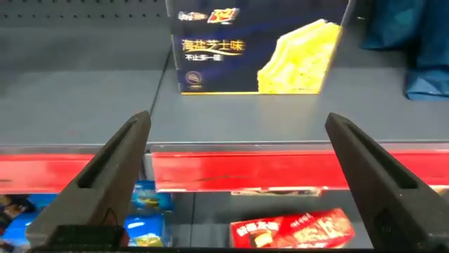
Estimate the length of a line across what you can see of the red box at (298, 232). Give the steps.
Actual size ≈ 26.0 cm
Edge pixels: (231, 242), (352, 225)
Size in pixels = √((352 - 231)² + (242 - 225)²) = 122 px
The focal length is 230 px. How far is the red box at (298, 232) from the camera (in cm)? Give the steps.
Depth = focal length × actual size / size in pixels = 230 × 26.0 / 122 = 49.0 cm
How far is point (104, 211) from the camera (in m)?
0.07
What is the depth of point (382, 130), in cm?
23.9
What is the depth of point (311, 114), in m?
0.26
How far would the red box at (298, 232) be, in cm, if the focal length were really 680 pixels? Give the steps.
Depth = focal length × actual size / size in pixels = 680 × 26.0 / 122 = 144.9 cm
